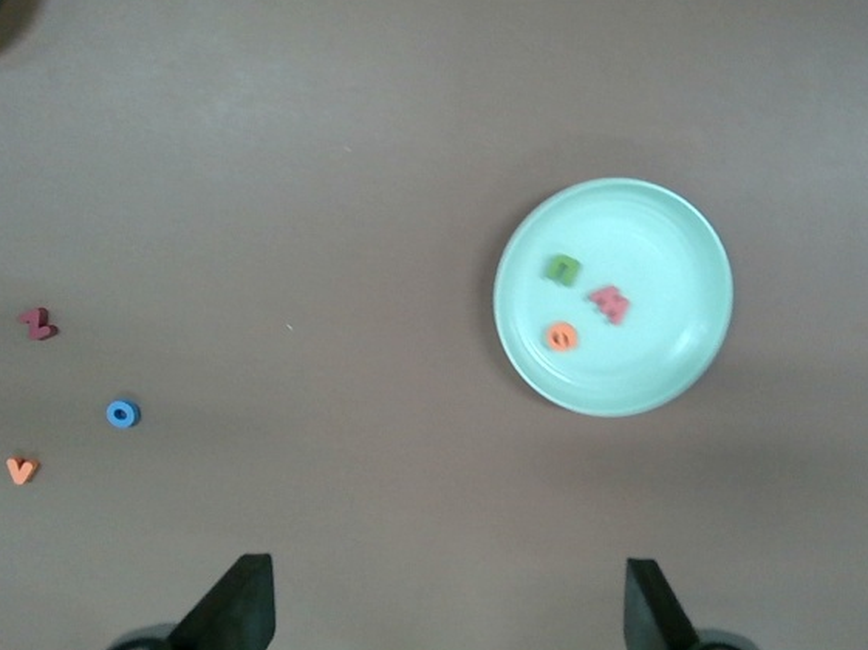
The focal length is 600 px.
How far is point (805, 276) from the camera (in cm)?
52.2
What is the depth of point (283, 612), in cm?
59.5
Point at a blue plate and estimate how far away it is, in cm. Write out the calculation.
Location: (611, 285)
Endpoints: (527, 382), (697, 213)
Apparent span = √((697 - 527)² + (382 - 213)²) = 240 px
Actual span ≈ 19.7 cm
Depth = focal length × actual span / apparent span = 600 × 19.7 / 240 = 49.2 cm
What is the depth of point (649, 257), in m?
0.509
